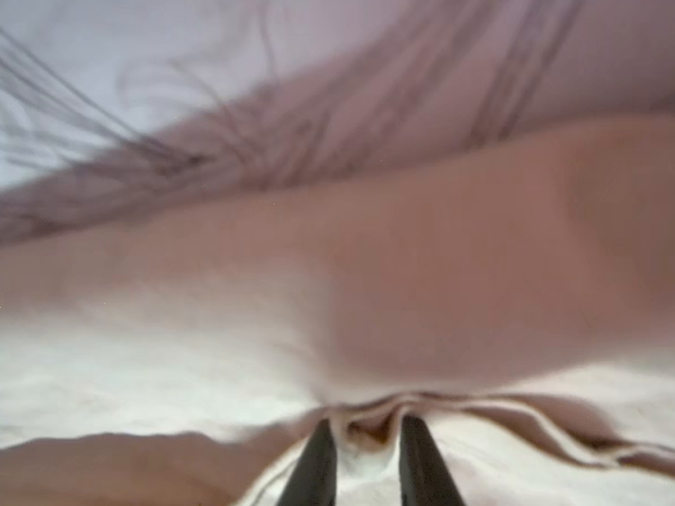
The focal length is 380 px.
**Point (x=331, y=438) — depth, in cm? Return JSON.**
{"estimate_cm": 9.1}

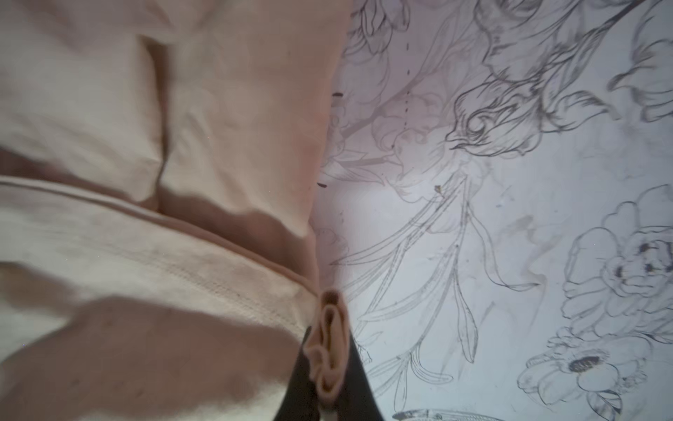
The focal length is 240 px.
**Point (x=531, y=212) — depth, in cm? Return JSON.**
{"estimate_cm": 14.3}

